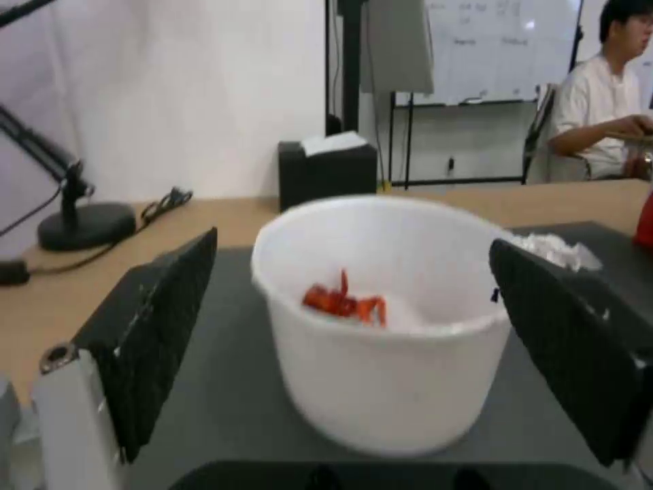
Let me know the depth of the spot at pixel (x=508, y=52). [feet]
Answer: 9.3 feet.
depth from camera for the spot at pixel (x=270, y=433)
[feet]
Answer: 0.8 feet.
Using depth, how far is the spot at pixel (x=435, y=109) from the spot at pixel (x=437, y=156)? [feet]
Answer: 1.1 feet.
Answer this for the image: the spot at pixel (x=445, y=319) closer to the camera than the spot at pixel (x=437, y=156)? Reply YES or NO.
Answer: YES.
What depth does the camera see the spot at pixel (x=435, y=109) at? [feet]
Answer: 9.7 feet.
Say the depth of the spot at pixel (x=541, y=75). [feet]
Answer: 9.5 feet.
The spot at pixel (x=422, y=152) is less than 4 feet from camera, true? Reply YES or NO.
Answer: NO.
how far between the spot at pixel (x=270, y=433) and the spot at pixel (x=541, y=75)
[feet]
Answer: 11.5 feet.
